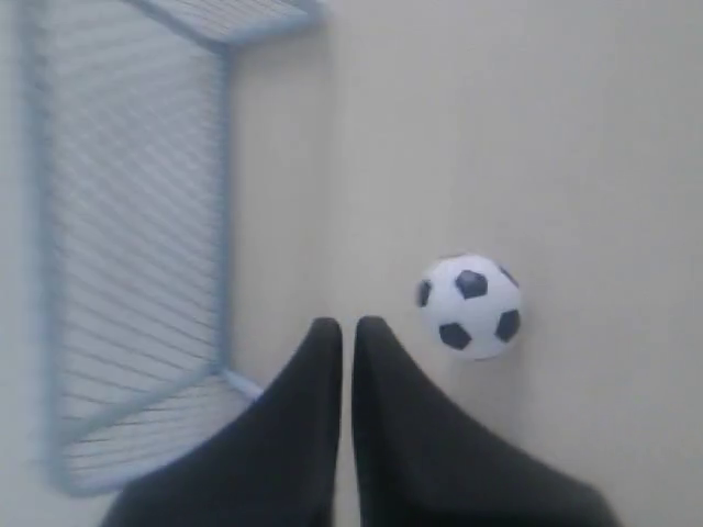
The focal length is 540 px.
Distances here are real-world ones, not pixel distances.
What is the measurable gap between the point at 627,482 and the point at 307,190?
0.199m

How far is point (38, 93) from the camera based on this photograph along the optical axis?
0.288 metres

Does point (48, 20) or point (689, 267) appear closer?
point (689, 267)

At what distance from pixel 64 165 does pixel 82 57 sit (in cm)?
6.0

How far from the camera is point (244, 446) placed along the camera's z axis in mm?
66

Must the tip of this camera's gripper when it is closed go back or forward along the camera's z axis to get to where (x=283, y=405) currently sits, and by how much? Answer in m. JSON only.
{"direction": "back", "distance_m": 0.042}

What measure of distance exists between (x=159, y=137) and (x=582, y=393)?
25.8 centimetres

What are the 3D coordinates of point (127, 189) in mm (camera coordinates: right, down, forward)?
(-128, -29, 314)

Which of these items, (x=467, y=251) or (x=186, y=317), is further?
(x=186, y=317)

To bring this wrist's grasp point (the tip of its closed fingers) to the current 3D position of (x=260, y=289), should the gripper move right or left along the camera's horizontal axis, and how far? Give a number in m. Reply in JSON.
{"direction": "left", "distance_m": 0.056}

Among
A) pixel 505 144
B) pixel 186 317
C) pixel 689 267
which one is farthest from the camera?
pixel 186 317

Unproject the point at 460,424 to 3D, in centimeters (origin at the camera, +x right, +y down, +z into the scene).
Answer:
(1.5, 2.5, 7.4)

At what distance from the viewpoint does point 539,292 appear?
0.649 feet

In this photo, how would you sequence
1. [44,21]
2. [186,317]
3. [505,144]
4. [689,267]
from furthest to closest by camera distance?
1. [186,317]
2. [44,21]
3. [505,144]
4. [689,267]

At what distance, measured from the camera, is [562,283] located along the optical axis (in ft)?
0.628

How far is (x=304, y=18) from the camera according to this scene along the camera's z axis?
0.299 metres

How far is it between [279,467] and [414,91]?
8.17 inches

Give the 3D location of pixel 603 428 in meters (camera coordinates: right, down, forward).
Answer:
(0.084, 0.063, 0.180)

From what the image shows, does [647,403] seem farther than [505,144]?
No

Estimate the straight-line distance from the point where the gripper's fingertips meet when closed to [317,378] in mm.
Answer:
35

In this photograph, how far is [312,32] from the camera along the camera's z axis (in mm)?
295

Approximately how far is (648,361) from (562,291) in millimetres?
34

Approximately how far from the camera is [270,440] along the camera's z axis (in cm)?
6.8

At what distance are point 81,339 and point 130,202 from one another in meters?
0.082

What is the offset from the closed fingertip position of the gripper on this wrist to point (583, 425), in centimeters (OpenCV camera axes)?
(7.8, 3.1, 6.5)

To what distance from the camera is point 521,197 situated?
204mm

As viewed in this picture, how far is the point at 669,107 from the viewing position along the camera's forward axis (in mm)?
167
